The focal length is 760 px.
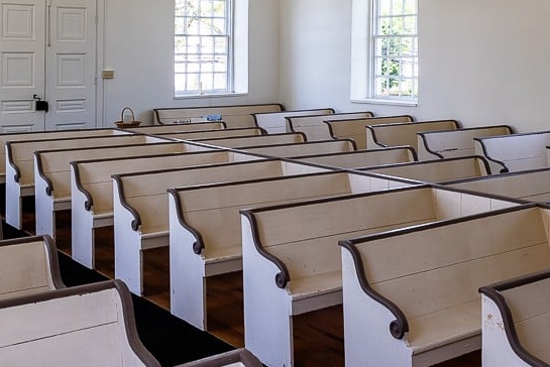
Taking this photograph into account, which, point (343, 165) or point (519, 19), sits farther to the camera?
point (519, 19)

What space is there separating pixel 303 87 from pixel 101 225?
20.3 feet

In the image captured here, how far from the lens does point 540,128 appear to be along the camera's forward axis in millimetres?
7742

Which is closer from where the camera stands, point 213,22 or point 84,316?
point 84,316

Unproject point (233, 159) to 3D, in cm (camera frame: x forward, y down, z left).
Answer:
(564, -18, 31)

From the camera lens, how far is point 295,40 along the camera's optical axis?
1064 centimetres

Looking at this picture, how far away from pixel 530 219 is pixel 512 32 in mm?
4827

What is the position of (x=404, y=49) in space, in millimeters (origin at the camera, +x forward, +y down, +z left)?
(9388, -1659, -1600)

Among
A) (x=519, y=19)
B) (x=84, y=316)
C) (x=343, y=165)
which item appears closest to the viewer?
(x=84, y=316)

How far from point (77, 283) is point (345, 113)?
5419 millimetres

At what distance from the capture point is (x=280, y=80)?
10975 millimetres

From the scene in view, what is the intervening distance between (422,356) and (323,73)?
7716mm

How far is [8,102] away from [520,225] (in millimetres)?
6918

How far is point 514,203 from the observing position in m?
3.70

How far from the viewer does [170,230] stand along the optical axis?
409 centimetres

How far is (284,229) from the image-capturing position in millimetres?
3550

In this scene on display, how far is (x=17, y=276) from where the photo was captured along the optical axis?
285 centimetres

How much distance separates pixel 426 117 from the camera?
8911 millimetres

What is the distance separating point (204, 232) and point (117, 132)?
3.28 m

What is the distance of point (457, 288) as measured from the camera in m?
3.22

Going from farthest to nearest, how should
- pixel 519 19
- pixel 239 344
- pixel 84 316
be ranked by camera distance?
1. pixel 519 19
2. pixel 239 344
3. pixel 84 316

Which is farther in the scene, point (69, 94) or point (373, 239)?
point (69, 94)

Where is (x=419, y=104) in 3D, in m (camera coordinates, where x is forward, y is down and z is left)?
(9.00, -0.94, -1.70)
